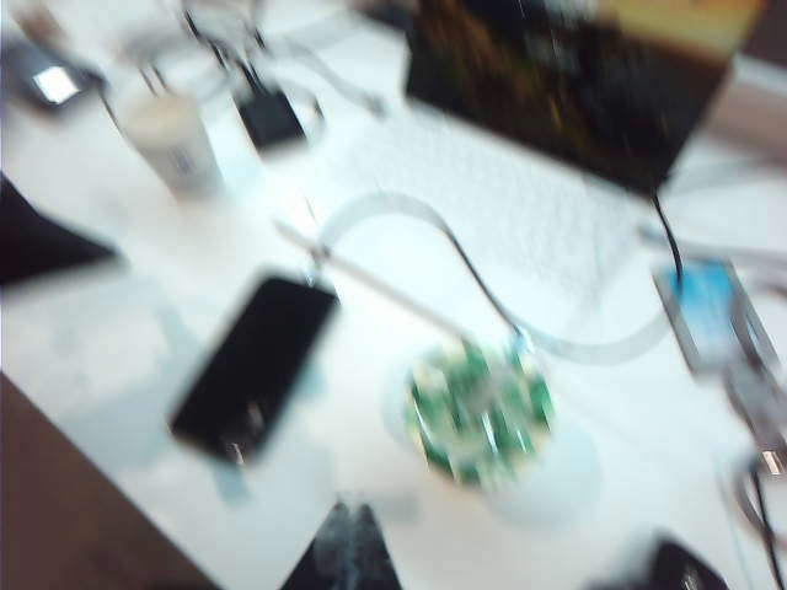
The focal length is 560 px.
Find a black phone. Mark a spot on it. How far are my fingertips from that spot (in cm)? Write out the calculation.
Where the fingertips would meet: pixel (348, 510), depth: about 9.6 cm
Black phone: pixel (230, 408), depth: about 44.0 cm
Ahead = object depth - fingertip depth = 44.0 - 9.6 = 34.4 cm
Right of the fingertips: about -12.5 cm
Down from the fingertips: about 5.4 cm
Distance = sqrt(ahead^2 + right^2 + down^2) = sqrt(34.4^2 + (-12.5)^2 + 5.4^2) = 37.0 cm
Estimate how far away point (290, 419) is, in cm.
44.3
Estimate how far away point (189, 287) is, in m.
0.52
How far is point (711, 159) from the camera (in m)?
0.55
